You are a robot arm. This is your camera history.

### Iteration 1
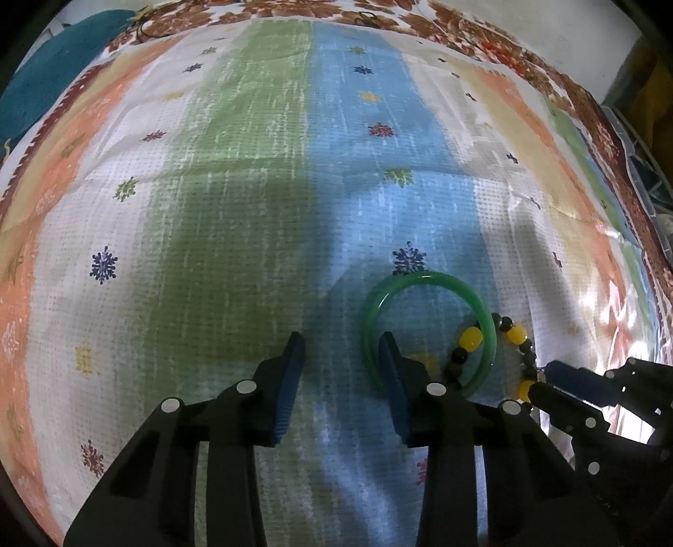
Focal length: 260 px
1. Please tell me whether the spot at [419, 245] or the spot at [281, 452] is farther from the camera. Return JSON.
{"answer": "spot at [419, 245]"}
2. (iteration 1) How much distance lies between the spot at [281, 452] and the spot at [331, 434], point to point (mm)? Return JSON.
{"answer_mm": 25}

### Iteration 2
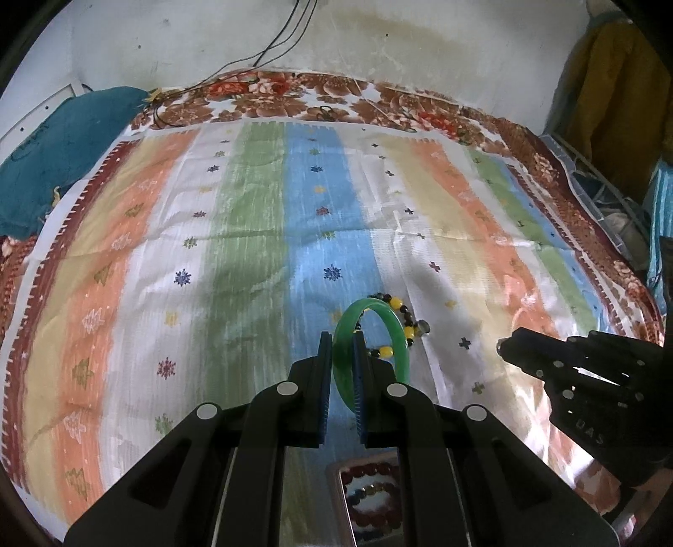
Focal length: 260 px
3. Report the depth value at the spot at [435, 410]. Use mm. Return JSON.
{"answer_mm": 69}
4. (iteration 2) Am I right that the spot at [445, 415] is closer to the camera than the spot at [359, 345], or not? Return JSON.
{"answer": true}
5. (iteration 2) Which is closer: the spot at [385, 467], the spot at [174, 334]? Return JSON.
{"answer": "spot at [385, 467]"}
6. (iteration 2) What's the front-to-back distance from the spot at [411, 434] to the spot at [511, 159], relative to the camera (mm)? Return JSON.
{"answer_mm": 666}
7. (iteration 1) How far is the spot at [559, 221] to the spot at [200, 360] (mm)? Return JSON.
{"answer_mm": 306}
